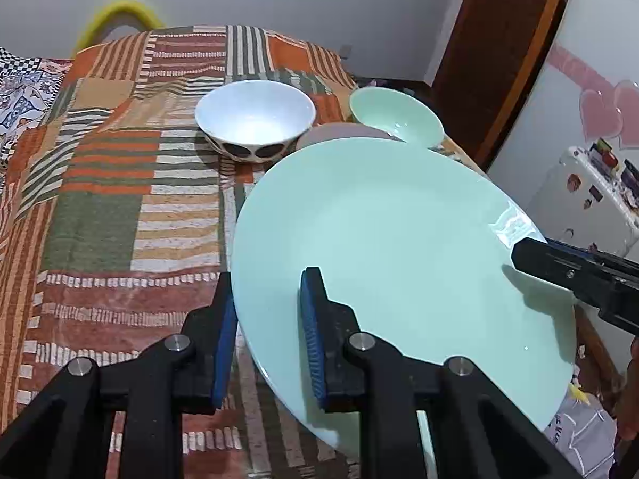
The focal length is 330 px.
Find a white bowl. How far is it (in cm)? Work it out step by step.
Position in the image: (255, 124)
Edge pixels: (195, 121), (313, 121)
Apparent size = 313 - 195 = 118 px
Actual size ≈ 13.9 cm
Depth = focal length × actual size / apparent size = 330 × 13.9 / 118 = 38.9 cm
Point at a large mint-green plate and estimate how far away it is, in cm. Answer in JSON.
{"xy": [396, 257], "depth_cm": 14.7}
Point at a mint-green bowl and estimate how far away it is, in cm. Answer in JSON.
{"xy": [396, 116], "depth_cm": 47.3}
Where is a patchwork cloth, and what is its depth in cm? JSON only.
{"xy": [103, 236], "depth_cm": 29.2}
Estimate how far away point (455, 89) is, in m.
1.989
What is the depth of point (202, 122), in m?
0.371
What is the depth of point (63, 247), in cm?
27.1
